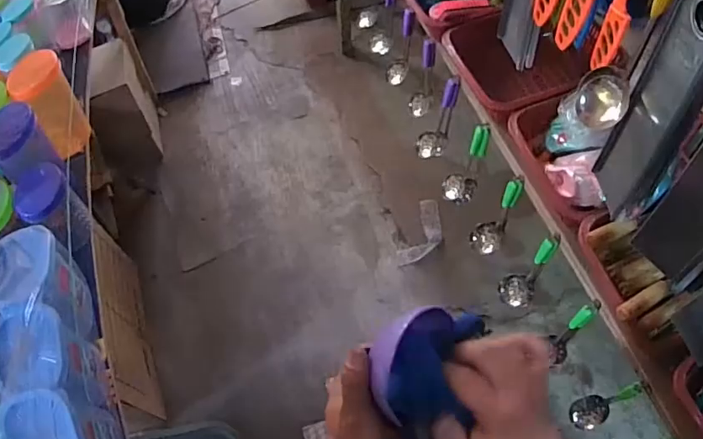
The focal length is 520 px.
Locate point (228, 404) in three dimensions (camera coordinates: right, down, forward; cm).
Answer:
(-34.8, 51.1, 134.1)

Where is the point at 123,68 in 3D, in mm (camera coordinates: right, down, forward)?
(-754, -450, 1510)

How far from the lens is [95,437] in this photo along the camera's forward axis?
0.591m

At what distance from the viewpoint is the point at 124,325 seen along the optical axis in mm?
1288

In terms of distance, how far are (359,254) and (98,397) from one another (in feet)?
3.262

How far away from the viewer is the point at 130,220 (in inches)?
63.37

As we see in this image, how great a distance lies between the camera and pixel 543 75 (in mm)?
992

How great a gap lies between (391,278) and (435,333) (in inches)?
44.36

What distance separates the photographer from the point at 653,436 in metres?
1.225

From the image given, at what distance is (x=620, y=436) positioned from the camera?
1233mm

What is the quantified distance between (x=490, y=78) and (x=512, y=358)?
74.7cm

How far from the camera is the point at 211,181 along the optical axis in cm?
171.2

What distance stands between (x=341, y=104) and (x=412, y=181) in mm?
423

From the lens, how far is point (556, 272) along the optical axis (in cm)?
143.8

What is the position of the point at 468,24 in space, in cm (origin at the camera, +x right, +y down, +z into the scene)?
(22.8, -38.8, 96.5)

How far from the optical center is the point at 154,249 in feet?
5.144

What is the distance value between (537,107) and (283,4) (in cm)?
149.8
